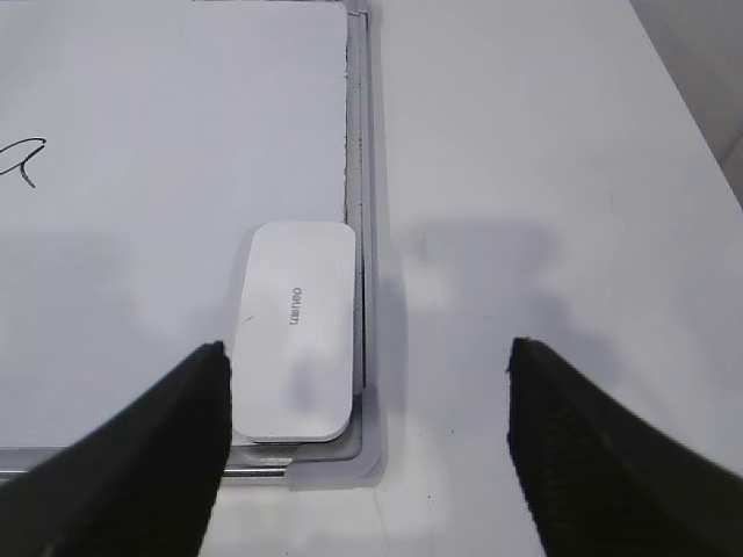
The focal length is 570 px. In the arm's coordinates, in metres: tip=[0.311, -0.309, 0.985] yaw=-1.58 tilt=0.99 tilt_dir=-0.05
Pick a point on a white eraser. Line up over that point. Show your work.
White eraser: at (296, 331)
Going straight down, the gripper lands at: (339, 517)
Error right in the picture: about -0.024 m
Error up in the picture: about 0.082 m
Picture right, in the arm's axes = (cos(yaw), sin(yaw)) = (cos(-1.58), sin(-1.58)) = (-0.009, -1.000)
Picture up, in the arm's axes = (-sin(yaw), cos(yaw)) = (1.000, -0.009)
Move = error right * picture right + error up * picture up = -0.024 * (-0.009, -1.000) + 0.082 * (1.000, -0.009) = (0.082, 0.023) m
New position = tip + move = (0.311, -0.309) + (0.082, 0.023) = (0.393, -0.286) m
Length of the move = sqrt(0.082^2 + 0.023^2) = 0.085 m
Lined up to begin with (within 0.02 m)? 0.085 >= 0.02, so no
